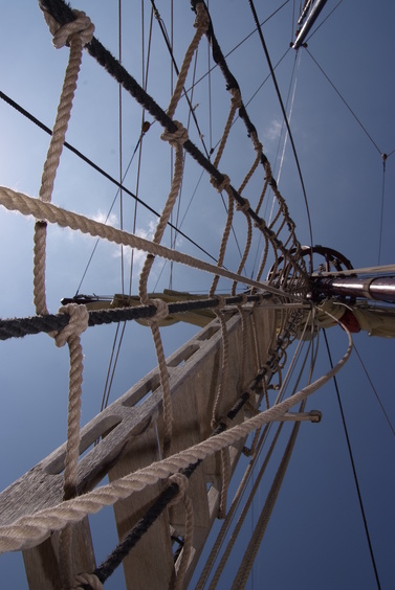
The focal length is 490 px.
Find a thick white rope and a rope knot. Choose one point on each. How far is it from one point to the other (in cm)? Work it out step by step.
Thick white rope: at (57, 141), depth ~ 67.0 cm
Rope knot: at (72, 30), depth ~ 71.2 cm
Difference across the image ~ 17.4 cm
Depth difference = 71.2 - 67.0 = 4.2 cm
Straight-line distance = sqrt(difference across the image**2 + depth difference**2) = sqrt(17.4**2 + 4.2**2) = 17.9 cm
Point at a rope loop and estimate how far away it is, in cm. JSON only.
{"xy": [73, 322], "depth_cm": 67.8}
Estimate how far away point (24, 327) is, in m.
0.603
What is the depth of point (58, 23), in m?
0.711
